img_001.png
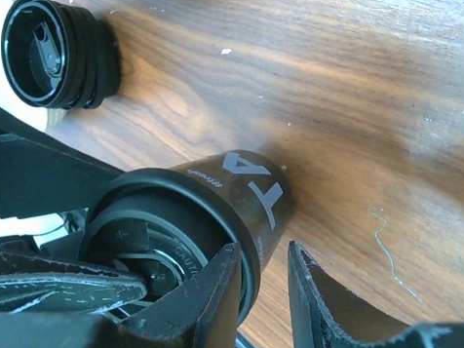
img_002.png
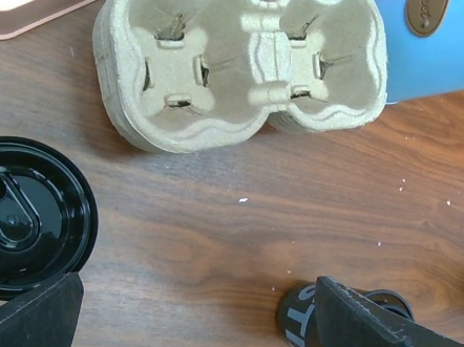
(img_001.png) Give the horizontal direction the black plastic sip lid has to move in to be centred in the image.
right

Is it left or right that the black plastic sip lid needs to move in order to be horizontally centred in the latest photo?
right

